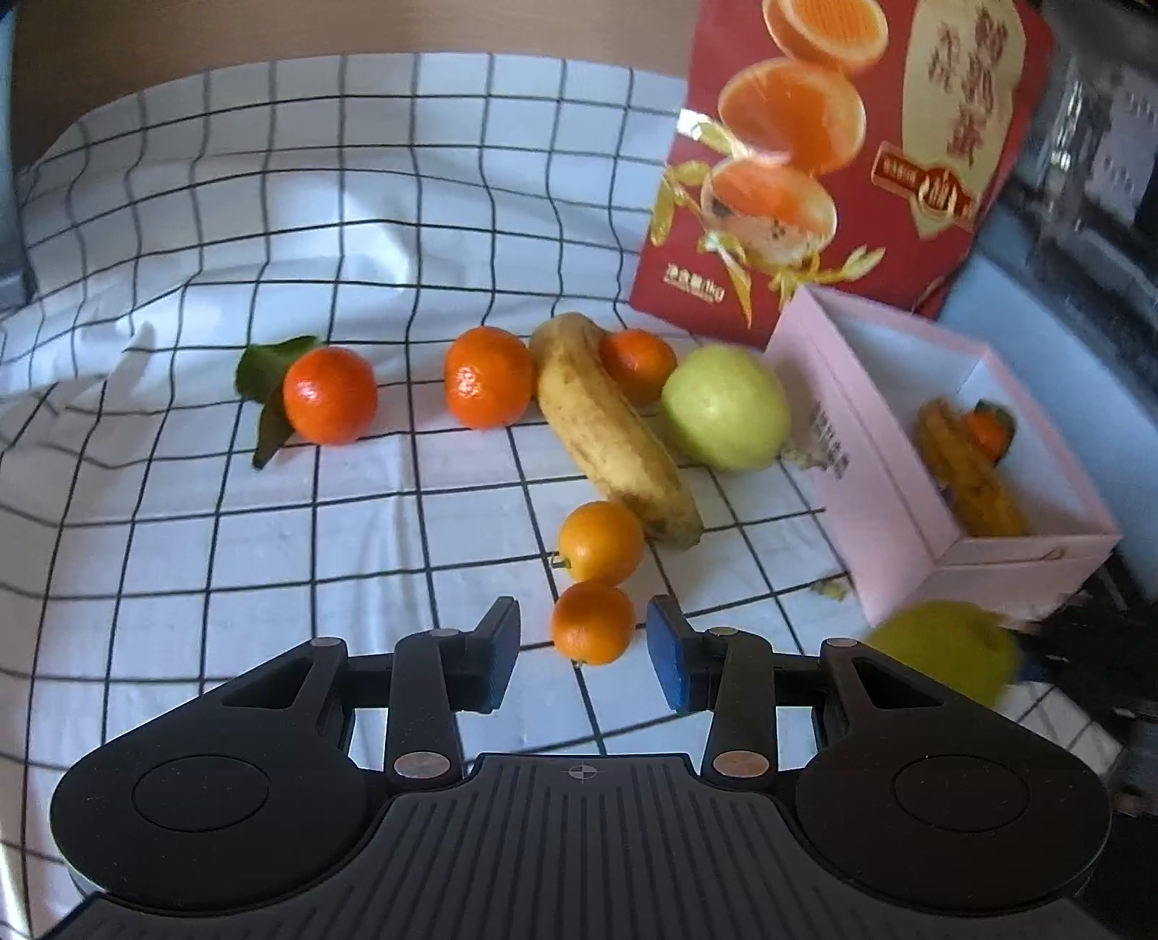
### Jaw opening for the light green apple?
6.3 cm

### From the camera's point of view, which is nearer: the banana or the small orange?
the small orange

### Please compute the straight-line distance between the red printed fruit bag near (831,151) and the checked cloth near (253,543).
36.4 cm

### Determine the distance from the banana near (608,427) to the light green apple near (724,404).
5.5 cm

